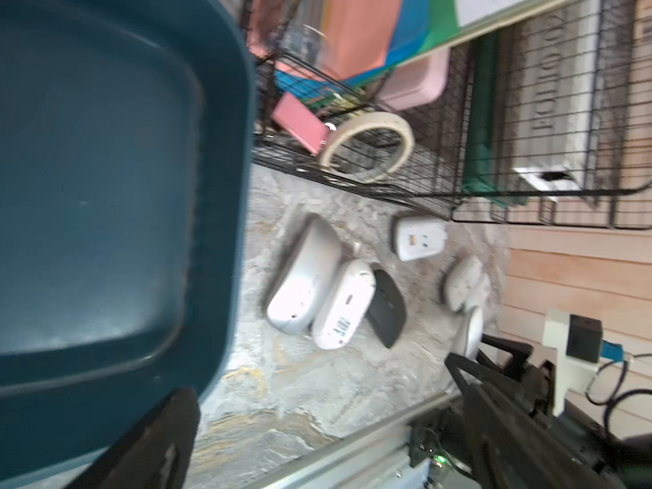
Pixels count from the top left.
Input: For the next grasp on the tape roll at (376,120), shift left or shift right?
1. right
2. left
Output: 1
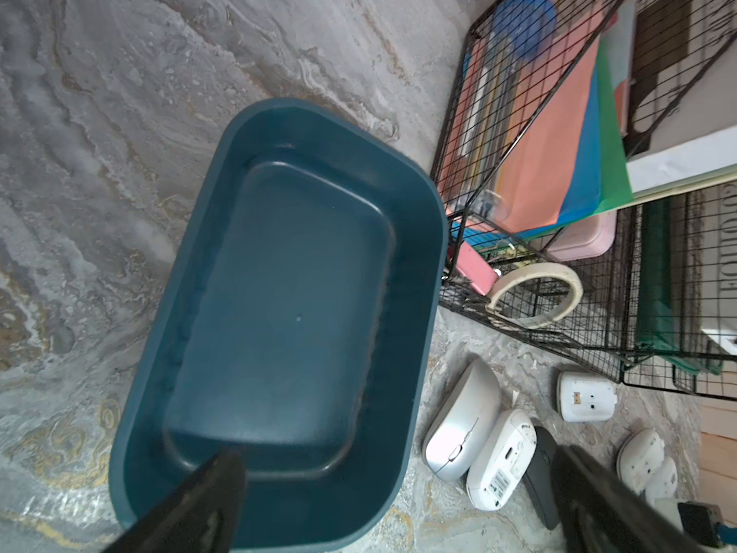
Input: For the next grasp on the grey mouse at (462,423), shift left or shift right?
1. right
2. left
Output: 1
